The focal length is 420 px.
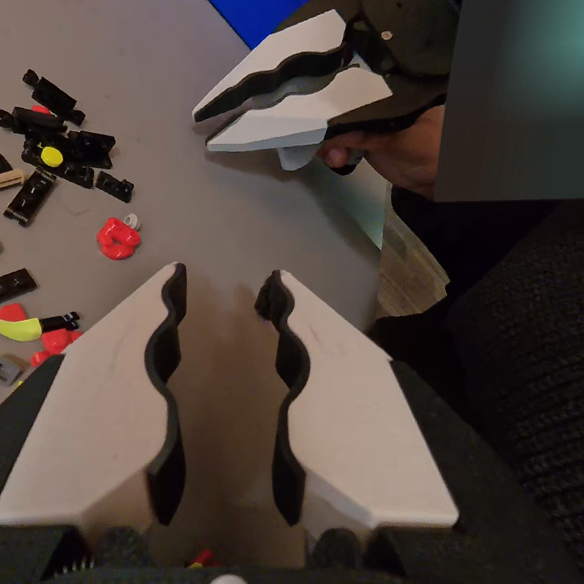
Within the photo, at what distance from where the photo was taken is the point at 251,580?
0.050 m

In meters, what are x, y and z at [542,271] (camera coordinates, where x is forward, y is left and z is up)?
(0.206, -0.108, 0.008)

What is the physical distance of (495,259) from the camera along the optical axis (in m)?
0.380

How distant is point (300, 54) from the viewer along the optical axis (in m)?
0.242

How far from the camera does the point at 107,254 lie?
169 mm

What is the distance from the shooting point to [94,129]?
194mm

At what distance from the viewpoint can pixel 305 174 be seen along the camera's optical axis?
0.344 metres

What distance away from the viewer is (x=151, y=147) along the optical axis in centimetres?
22.0

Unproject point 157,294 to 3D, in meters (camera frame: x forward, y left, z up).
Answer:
(0.113, 0.038, -0.001)

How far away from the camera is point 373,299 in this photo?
0.339 m

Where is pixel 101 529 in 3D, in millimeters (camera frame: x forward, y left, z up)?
(58, 29, -36)

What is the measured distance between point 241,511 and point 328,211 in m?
0.238

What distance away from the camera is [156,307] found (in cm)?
10.6
